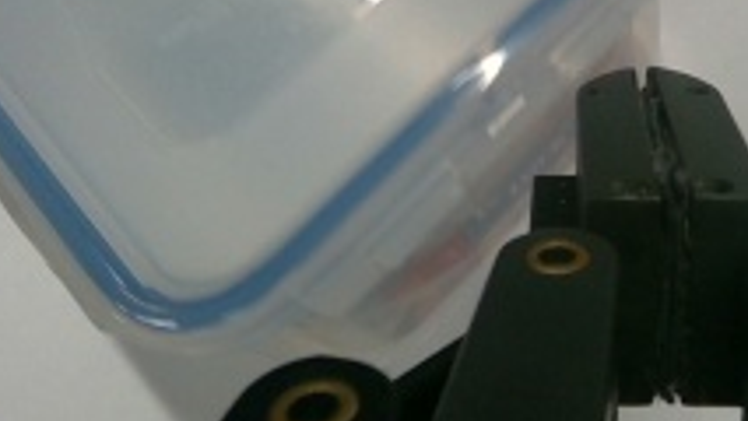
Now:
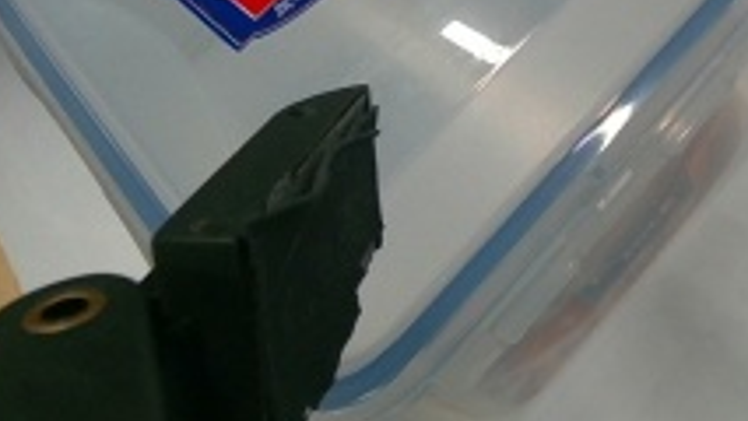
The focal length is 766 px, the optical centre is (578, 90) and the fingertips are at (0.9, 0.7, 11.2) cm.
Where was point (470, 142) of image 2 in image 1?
[352, 65]
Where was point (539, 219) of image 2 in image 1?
[425, 140]
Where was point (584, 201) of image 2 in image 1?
[474, 125]
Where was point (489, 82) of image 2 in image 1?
[373, 8]
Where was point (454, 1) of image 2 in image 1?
out of view
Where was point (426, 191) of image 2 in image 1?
[305, 111]
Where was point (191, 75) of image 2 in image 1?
out of view
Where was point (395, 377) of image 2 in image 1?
[262, 297]
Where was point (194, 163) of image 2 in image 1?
[46, 70]
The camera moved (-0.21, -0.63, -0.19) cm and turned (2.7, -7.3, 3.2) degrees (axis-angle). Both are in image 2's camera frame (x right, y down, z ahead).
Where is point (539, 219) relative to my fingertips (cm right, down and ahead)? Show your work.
Match in image 1: (425, 140)
Lens distortion: small
With the camera's turn undone = (425, 140) rotated by (-2.7, 7.3, -3.2) degrees = (528, 181)
Shift in y = 181 − 219 = -38 px
Pixels from centre = 181 − 90 = 91 px
Depth = (focal length × move down − pixels from centre × move ahead) / shift = (766 × (-0.63) − 91 × (-0.19)) / (-38) = (-482.58 − (-17.29)) / (-38) = -465.29 / (-38) = 12.2 cm
Right of the camera = (x − centre x) × depth / focal length = (539 − 578) × 12.2 / 766 = -0.6 cm
Down from the camera = (y − centre y) × depth / focal length = (219 − 90) × 12.2 / 766 = 2.1 cm
From the fingertips = (right, down, depth) − fingertips = (-0.6, 2.1, 12.2) − (0.9, 0.7, 11.2) = (-1.5, 1.4, 1.0) cm
Would closing now pinch that exact spot? maybe
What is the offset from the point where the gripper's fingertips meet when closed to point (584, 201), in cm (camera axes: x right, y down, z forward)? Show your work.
Match in image 1: (474, 125)
Lens distortion: small
With the camera's turn undone = (474, 125) rotated by (-2.7, 7.3, -3.2) degrees = (575, 164)
Shift in y = 164 − 201 = -37 px
Pixels from centre = 164 − 90 = 74 px
Depth = (focal length × move down − pixels from centre × move ahead) / shift = (766 × (-0.63) − 74 × (-0.19)) / (-37) = (-482.58 − (-14.06)) / (-37) = -468.52 / (-37) = 12.7 cm
Right of the camera = (x − centre x) × depth / focal length = (584 − 578) × 12.7 / 766 = 0.1 cm
Down from the camera = (y − centre y) × depth / focal length = (201 − 90) × 12.7 / 766 = 1.8 cm
From the fingertips = (right, down, depth) − fingertips = (0.1, 1.8, 12.7) − (0.9, 0.7, 11.2) = (-0.8, 1.1, 1.5) cm
Would closing now pinch that exact spot? maybe
